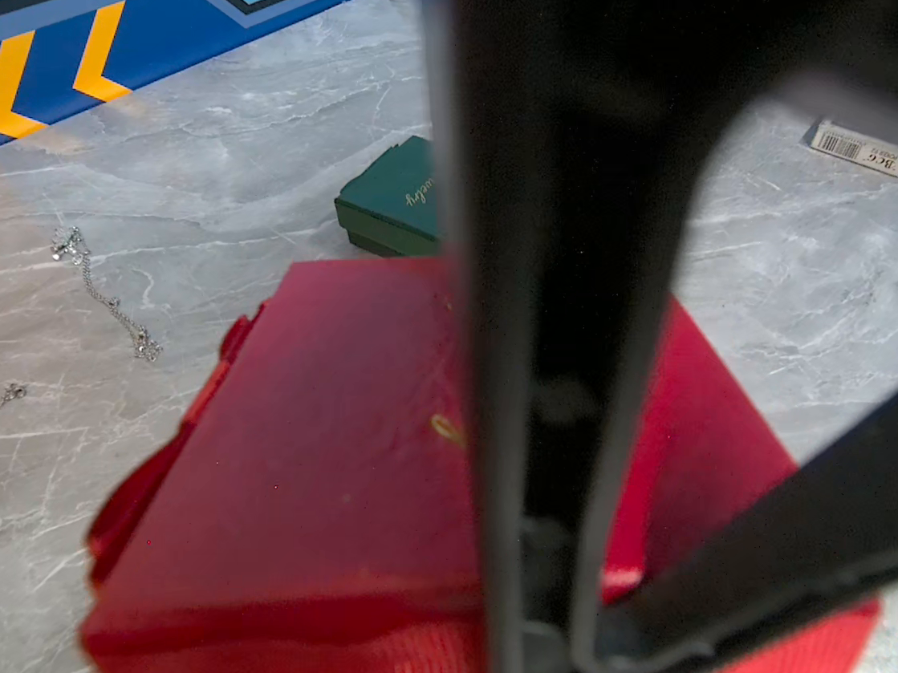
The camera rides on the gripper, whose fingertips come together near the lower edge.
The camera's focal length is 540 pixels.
Question: In the approach direction, what's the distance between the fingertips and the green box at pixel (392, 203)? Give it in inches. Format: JSON
Answer: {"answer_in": 11}

Question: hand lined up w/ the green box at pixel (392, 203) to within 1 inch? Format: JSON
Answer: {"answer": false}

